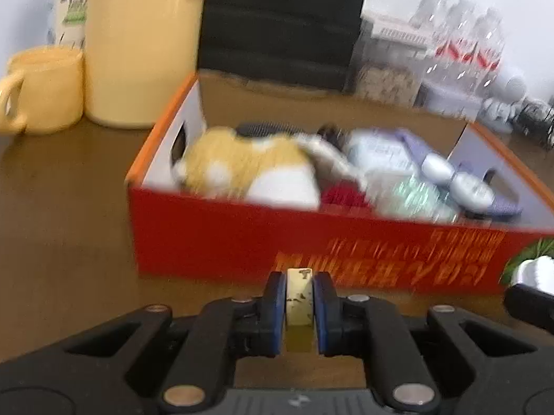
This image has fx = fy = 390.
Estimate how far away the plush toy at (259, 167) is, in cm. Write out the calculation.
Real span ≈ 10.4 cm
Opposite edges: (182, 158), (314, 175)
Span in pixels = √((314 - 182)² + (175 - 158)²) = 133 px
Depth = focal length × real span / span in pixels = 390 × 10.4 / 133 = 30.5 cm
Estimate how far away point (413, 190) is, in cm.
30.1
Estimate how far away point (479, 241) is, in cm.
24.0
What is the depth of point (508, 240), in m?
0.243
